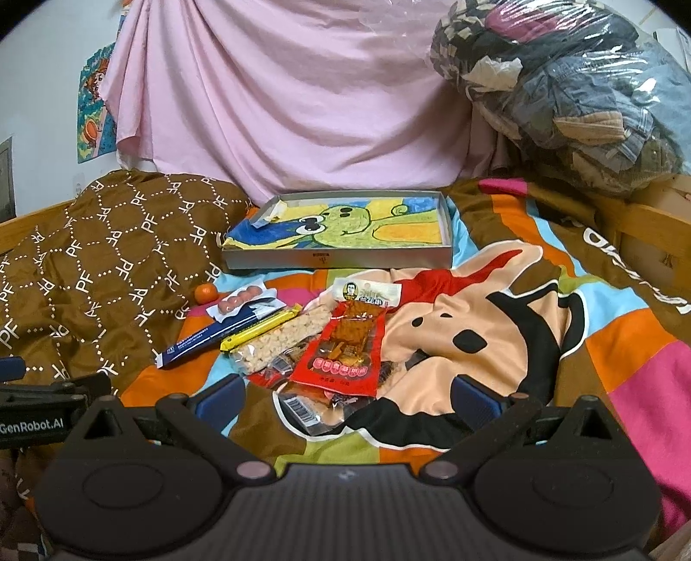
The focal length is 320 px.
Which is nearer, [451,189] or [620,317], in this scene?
[620,317]

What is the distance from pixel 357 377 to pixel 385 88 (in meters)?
0.653

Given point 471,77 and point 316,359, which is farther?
point 471,77

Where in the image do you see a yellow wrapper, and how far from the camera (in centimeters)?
(259, 330), 35.1 centimeters

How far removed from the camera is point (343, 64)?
0.579 m

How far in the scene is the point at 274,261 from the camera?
1.544 feet

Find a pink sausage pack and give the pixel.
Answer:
[242, 298]

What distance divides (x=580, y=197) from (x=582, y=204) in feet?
0.081

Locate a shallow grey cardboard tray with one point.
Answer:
(337, 259)

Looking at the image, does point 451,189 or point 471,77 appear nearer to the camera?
point 471,77

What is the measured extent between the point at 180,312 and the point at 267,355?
0.178 metres

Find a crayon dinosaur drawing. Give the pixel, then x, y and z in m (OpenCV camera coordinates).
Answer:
[346,225], at (-0.005, -0.136, 0.574)

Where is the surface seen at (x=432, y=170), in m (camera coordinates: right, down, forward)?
(0.184, -0.285, 0.650)

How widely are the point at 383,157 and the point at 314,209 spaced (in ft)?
0.639

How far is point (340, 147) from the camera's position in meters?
0.644

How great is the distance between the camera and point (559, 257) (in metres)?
0.336

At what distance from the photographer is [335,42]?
564mm

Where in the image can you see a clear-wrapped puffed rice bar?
[281,339]

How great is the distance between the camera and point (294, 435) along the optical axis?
0.810ft

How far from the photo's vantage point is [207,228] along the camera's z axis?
0.501 m

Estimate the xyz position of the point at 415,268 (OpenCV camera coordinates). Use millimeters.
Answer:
(91, -43, 431)

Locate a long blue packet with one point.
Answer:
(207, 337)

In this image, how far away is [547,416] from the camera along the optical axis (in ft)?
0.247
